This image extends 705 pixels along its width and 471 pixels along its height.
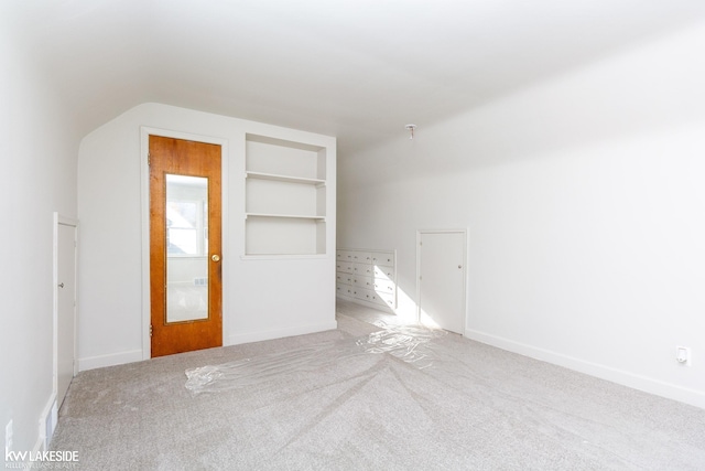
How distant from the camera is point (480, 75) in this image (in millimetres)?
2686

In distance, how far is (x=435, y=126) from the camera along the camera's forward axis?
382cm

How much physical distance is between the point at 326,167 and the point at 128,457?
11.2 ft

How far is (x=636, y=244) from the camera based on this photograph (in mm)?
2771

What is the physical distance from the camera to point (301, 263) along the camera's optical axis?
167 inches

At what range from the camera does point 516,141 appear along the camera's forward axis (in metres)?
3.38

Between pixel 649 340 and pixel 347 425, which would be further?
pixel 649 340

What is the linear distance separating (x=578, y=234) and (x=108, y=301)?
14.0 ft

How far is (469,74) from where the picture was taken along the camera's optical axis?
8.79 feet

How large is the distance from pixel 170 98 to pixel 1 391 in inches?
106

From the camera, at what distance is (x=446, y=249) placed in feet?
14.5

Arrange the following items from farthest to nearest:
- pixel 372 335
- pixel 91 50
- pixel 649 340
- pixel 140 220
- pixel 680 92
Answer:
pixel 372 335
pixel 140 220
pixel 649 340
pixel 680 92
pixel 91 50

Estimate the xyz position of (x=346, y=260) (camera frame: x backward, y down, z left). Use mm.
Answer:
(-6500, 473, 113)

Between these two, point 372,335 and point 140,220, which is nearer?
point 140,220

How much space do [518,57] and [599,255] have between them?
1.80 meters

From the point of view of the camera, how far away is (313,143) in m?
4.33

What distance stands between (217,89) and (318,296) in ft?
8.35

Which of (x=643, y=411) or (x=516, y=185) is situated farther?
(x=516, y=185)

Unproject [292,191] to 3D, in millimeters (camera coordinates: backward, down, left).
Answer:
(-4516, -571, 778)

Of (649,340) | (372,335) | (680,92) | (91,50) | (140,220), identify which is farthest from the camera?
(372,335)

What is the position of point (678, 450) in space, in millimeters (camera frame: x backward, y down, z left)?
(-1933, 1192, -1806)

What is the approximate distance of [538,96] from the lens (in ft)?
9.40

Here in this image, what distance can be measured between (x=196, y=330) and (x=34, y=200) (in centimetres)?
213
